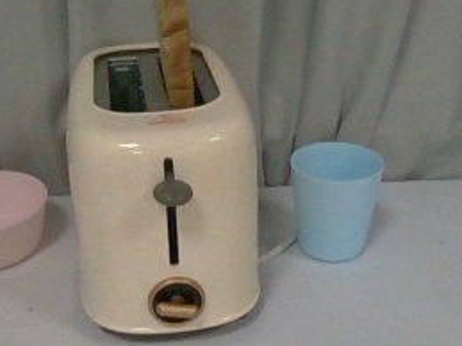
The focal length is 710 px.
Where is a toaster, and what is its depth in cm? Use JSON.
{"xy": [161, 177], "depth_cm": 44.8}
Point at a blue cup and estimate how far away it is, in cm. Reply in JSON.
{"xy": [329, 220], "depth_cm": 57.6}
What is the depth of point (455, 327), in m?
0.526
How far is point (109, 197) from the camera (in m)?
0.456
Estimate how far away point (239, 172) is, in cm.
46.5
